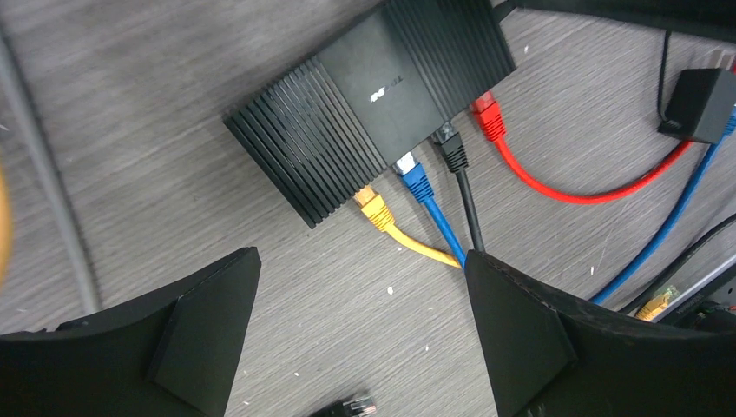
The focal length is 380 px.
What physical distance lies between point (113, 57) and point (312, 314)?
166mm

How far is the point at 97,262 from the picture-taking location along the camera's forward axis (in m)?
0.181

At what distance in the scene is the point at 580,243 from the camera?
29.9 cm

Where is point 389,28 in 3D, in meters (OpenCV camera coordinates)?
(0.010, -0.084, 0.173)

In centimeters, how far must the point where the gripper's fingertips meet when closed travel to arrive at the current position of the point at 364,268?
8.8

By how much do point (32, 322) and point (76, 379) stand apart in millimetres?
172

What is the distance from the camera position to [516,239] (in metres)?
0.273

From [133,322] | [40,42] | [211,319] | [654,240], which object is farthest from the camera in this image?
[654,240]

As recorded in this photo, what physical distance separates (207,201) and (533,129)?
207mm

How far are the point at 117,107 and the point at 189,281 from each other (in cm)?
10.9

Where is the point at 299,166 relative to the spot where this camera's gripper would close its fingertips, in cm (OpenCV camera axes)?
(-2.9, -3.9, 2.7)

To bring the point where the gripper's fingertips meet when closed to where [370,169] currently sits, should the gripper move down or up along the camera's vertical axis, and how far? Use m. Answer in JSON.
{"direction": "up", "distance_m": 0.038}

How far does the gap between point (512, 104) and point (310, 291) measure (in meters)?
0.172

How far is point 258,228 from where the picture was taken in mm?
204

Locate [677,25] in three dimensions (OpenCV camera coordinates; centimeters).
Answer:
(8.4, -5.0, 10.1)

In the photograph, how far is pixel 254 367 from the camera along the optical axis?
9.01 inches

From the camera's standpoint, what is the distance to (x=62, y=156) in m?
0.164

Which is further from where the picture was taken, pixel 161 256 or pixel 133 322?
pixel 161 256

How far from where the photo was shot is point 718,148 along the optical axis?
0.319m

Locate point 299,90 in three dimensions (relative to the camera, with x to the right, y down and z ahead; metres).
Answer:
(-0.031, -0.053, 0.167)

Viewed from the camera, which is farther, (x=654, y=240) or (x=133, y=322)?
(x=654, y=240)

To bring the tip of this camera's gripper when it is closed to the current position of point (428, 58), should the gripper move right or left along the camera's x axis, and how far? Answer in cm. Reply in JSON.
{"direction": "right", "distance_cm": 3.3}

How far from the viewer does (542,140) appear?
10.02 inches

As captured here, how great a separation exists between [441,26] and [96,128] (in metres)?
0.165

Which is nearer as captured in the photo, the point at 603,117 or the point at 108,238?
the point at 108,238

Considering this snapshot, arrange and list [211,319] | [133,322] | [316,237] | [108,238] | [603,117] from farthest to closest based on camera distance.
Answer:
[603,117], [316,237], [108,238], [211,319], [133,322]

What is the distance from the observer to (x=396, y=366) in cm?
26.9
